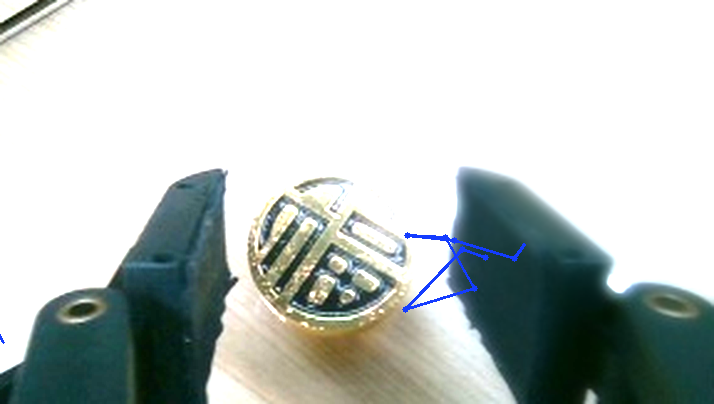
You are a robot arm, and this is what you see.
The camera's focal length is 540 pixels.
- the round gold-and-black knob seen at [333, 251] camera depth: 4.2 inches
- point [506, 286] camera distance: 3.3 inches
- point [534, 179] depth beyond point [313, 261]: 1.6 inches
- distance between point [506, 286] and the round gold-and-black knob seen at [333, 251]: 1.4 inches
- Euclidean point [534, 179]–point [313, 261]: 2.7 inches
